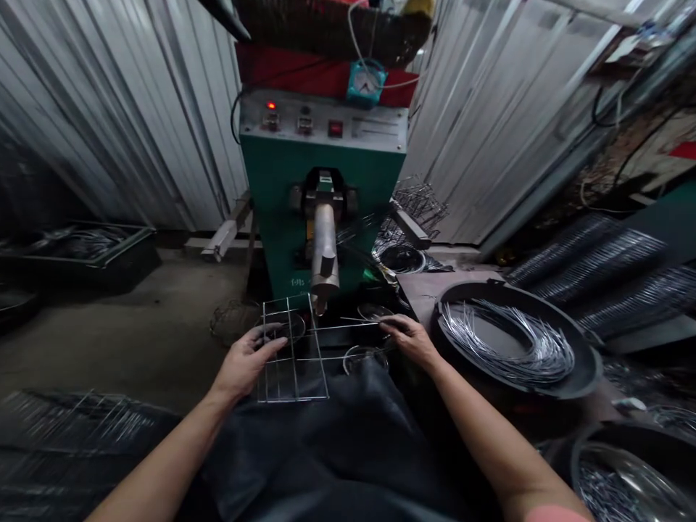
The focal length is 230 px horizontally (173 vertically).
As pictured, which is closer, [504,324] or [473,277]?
[504,324]

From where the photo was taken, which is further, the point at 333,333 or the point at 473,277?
the point at 333,333

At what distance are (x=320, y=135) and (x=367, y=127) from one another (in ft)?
0.34

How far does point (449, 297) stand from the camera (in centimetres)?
73.7

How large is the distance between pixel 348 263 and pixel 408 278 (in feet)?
0.77

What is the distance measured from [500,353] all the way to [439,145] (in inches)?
44.69

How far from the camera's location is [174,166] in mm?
1051

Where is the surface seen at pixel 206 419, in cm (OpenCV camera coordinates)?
(-16.6, 24.6, 26.4)

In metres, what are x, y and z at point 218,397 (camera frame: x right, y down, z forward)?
(-0.158, 0.223, 0.277)

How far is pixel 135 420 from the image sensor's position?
545 millimetres

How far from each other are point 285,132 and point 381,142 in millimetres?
201

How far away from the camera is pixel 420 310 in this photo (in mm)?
707

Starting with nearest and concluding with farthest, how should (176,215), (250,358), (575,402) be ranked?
(250,358) < (575,402) < (176,215)

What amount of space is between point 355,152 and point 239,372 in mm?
570

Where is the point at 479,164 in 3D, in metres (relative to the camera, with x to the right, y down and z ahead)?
(0.680, -0.658, 1.196)

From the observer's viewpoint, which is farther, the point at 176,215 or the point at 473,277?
the point at 176,215

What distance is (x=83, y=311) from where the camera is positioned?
1.12 meters

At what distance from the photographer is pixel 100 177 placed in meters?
1.07

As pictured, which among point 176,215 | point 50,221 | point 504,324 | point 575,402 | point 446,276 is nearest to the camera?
point 575,402

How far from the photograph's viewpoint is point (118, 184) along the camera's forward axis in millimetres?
1106

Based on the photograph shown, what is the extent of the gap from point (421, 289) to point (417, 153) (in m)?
0.85

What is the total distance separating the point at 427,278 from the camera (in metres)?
0.85

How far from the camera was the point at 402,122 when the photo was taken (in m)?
0.52
